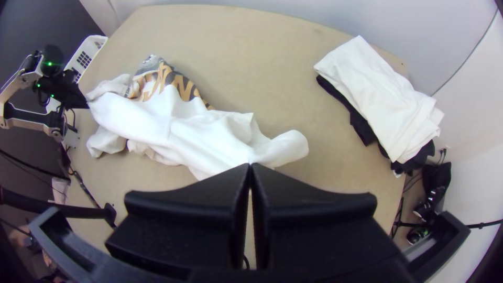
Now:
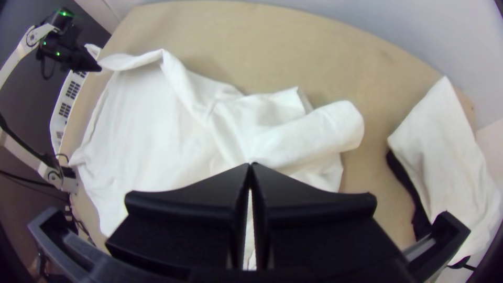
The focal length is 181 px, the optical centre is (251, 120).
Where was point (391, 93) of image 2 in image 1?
[319, 49]
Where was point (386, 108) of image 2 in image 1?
[315, 56]
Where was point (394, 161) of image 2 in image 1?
[321, 80]
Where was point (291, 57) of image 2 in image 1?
[255, 33]
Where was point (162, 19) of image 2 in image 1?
[167, 14]
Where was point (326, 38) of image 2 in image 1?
[278, 24]
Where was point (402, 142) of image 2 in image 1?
[322, 65]
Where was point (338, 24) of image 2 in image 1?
[287, 16]
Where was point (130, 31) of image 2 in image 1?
[139, 22]
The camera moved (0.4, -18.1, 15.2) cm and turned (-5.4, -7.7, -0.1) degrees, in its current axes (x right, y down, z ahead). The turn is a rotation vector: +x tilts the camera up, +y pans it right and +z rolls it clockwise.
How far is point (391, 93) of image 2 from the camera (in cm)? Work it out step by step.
Same point in image 1: (319, 49)
Lens distortion: too large to triangulate
Depth by eye ≈ 22.9 cm
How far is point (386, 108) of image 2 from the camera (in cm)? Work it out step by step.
Same point in image 1: (315, 56)
Lens distortion: too large to triangulate
Depth by eye ≈ 22.5 cm
